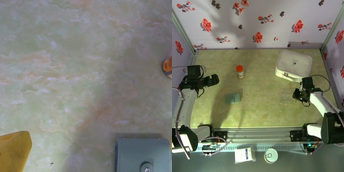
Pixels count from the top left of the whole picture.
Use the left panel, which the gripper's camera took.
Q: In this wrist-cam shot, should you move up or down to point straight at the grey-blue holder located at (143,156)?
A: down
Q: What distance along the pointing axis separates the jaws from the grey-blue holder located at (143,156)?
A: 0.089 metres
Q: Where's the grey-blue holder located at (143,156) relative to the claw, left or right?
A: right
